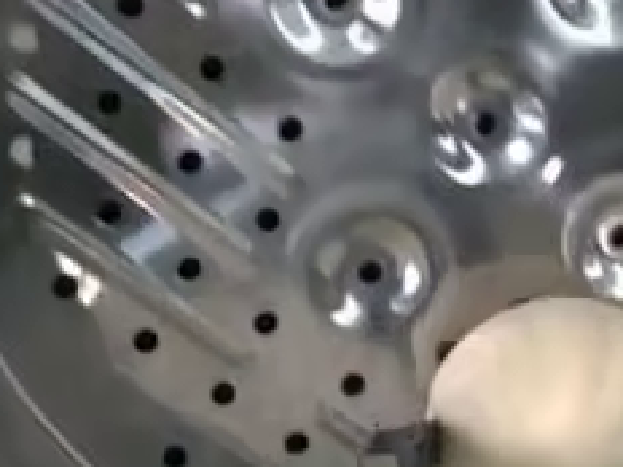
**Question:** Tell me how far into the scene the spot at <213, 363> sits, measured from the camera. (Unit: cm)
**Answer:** approx. 25cm

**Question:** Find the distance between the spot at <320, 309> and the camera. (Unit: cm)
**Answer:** approx. 25cm

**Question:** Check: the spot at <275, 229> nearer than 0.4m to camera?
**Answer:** yes

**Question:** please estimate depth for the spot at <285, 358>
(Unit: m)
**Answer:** approx. 0.25m

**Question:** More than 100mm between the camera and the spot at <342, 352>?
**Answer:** yes

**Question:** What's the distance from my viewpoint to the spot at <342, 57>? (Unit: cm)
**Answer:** approx. 24cm

